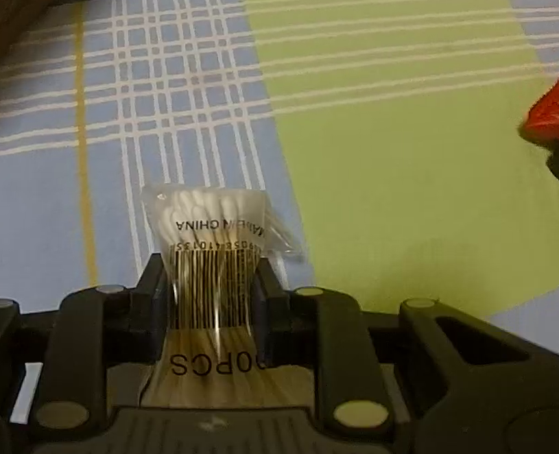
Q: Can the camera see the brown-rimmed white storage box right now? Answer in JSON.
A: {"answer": false}
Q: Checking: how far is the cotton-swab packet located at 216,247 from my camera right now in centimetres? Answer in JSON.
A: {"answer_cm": 14}
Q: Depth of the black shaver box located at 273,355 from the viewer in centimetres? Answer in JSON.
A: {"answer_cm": null}
